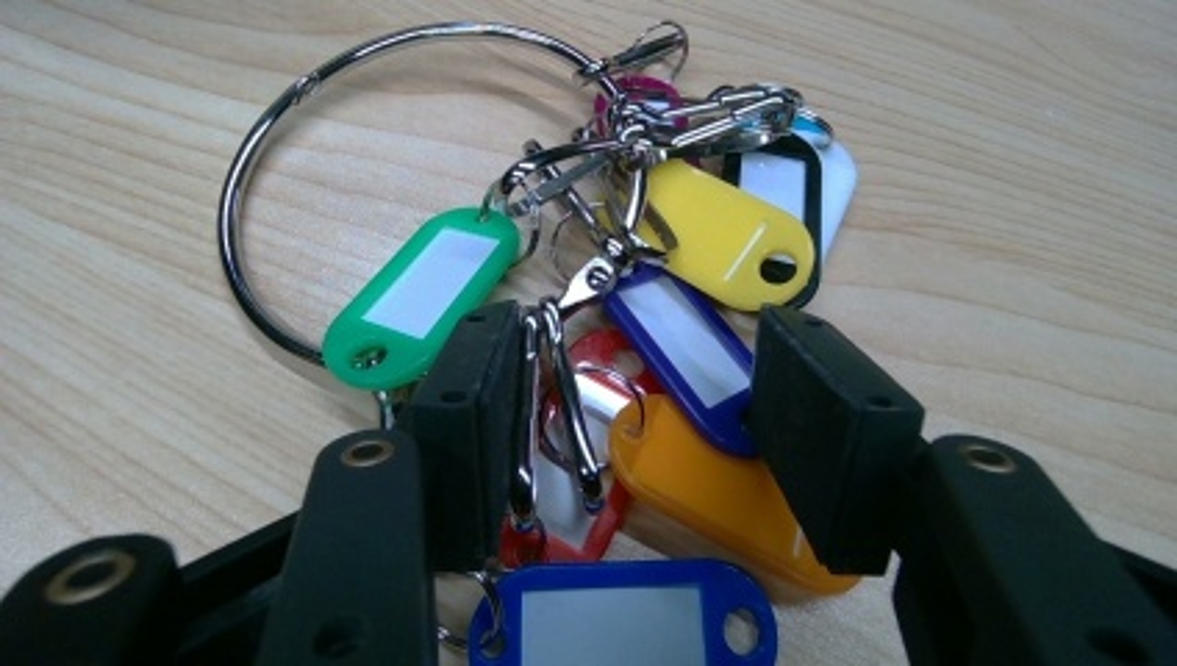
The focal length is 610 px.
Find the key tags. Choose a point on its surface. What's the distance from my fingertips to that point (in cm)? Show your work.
Where the fingertips would meet: pixel (635, 367), depth ≈ 11.2 cm
Key tags: pixel (667, 334), depth ≈ 11.0 cm
Forward = object depth - fingertip depth = 11.0 - 11.2 = -0.2 cm
Right of the fingertips ≈ 0.6 cm
Down from the fingertips ≈ -0.6 cm
Distance = √(forward² + right² + down²) = √((-0.2)² + 0.6² + (-0.6)²) = 0.9 cm
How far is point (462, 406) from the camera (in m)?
0.067
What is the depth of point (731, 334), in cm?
11.3
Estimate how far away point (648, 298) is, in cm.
11.3
